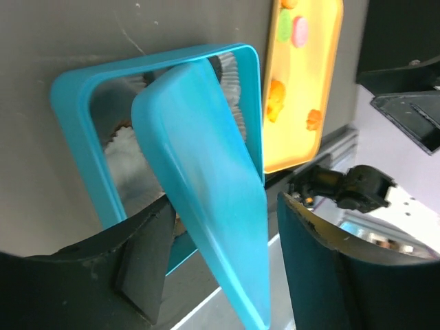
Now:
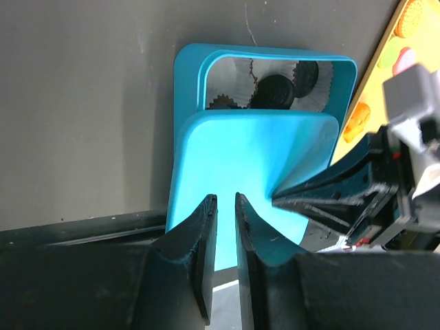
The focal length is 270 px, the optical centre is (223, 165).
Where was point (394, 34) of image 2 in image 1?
[282, 7]
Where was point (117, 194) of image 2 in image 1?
hidden
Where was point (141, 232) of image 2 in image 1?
hidden
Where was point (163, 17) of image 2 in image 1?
[11, 50]
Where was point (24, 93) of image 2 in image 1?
out of view
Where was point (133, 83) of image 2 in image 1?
[2, 140]
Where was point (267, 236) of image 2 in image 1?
on the gripper
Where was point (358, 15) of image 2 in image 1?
out of view
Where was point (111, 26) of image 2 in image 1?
out of view
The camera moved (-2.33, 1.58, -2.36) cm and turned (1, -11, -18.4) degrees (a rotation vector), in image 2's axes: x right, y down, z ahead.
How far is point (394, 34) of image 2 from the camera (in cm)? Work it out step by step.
Same point in image 1: (282, 7)
Lens distortion: small
Without the rotation = (282, 7) rotated by (-1, 11, 18.4) degrees = (389, 38)
Parallax in x = 389 - 394 = -5 px, too small to triangulate
Depth ≈ 37.1 cm
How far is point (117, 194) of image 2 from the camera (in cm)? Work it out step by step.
Same point in image 1: hidden, so can't triangulate
Depth ≈ 26.6 cm
